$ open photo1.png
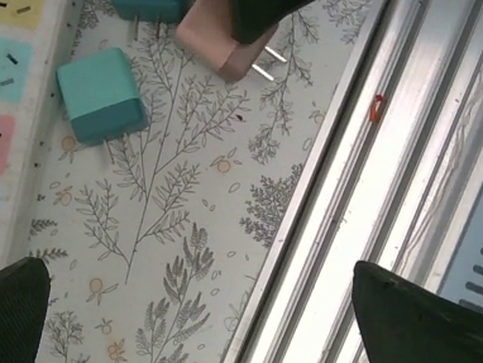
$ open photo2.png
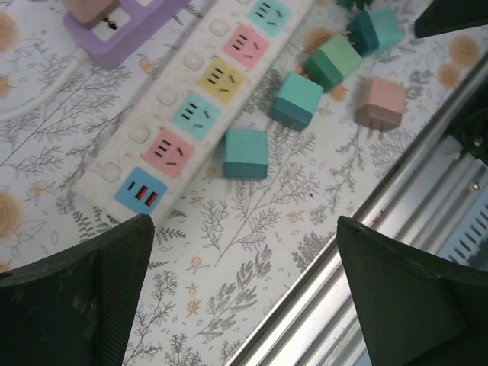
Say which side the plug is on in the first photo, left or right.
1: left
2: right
1

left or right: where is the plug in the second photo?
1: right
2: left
1

